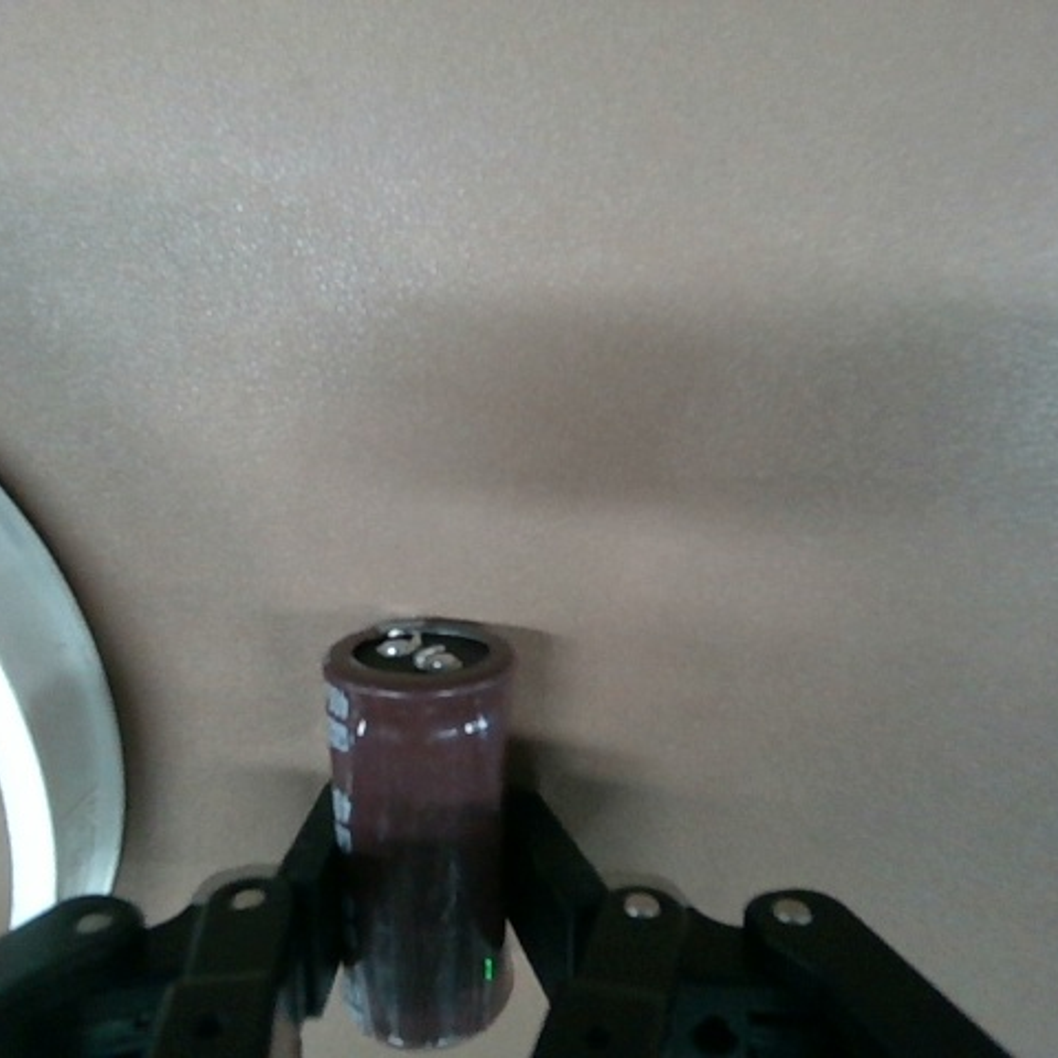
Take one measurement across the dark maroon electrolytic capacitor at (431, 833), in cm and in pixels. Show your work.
Actual size ≈ 2.5 cm
Endpoints: (336, 833), (501, 833)
Size in pixels = 501 − 336 = 165 px
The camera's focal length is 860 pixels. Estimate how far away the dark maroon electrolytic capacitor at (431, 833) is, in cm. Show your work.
Depth = focal length × actual size / size in pixels = 860 × 2.5 / 165 = 13.0 cm
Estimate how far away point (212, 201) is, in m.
0.133
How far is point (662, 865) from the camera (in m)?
0.151
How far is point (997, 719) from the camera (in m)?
0.138
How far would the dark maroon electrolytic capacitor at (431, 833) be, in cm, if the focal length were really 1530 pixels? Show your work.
Depth = focal length × actual size / size in pixels = 1530 × 2.5 / 165 = 23.2 cm
